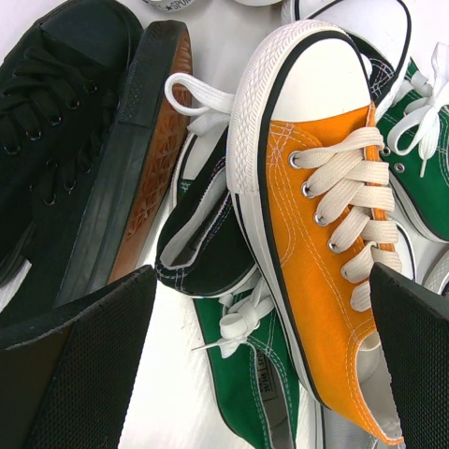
Question: Splitting the image down the middle, would the left piece hold more or less of the orange shoe near [324, 234] than the right piece?
Answer: less

Question: Copying the photo's arrangement of the orange shoe near [324, 234] and the all-black shoe near [42, 165] onto a shelf, which side would the orange shoe near [324, 234] occupy, right or left?
Answer: right

Question: If a robot misplaced the all-black shoe near [42, 165] onto the green shoe near [249, 374]'s location, which direction in the image fixes it, right or left?
Answer: left

